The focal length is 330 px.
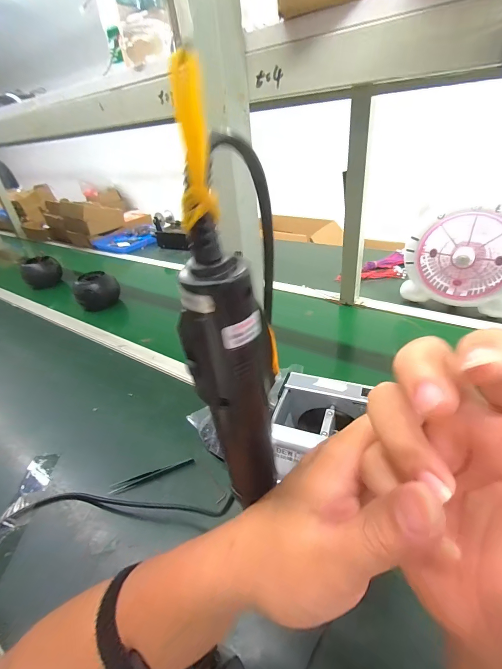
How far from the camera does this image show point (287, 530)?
158 mm

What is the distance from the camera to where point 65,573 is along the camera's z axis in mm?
394

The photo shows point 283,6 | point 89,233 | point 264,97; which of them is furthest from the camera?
point 89,233

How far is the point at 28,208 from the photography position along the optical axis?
1993 millimetres

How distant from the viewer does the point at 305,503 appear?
162 mm

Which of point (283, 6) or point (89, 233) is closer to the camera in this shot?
point (283, 6)

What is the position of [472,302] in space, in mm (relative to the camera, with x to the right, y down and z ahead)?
(509, -72, 747)

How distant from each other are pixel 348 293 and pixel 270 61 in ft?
1.919

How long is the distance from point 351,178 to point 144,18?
46.8 cm

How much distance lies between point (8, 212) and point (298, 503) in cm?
263.0

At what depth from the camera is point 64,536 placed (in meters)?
0.430

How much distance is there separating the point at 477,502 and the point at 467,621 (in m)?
0.046

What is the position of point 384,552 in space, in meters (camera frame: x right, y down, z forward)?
(0.051, 0.082, 0.123)

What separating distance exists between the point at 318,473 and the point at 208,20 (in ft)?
1.223

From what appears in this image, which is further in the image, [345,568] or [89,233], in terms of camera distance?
[89,233]

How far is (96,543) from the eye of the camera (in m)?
0.414

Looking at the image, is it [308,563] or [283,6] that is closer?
[308,563]

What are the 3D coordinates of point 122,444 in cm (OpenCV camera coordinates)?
(-24.5, 20.9, 61.8)

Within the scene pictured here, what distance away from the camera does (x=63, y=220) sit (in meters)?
1.769

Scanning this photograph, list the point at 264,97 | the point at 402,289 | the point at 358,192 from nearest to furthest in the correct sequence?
the point at 264,97, the point at 358,192, the point at 402,289

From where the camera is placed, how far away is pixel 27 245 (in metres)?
2.190

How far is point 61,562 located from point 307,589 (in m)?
0.409

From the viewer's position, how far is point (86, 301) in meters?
0.999
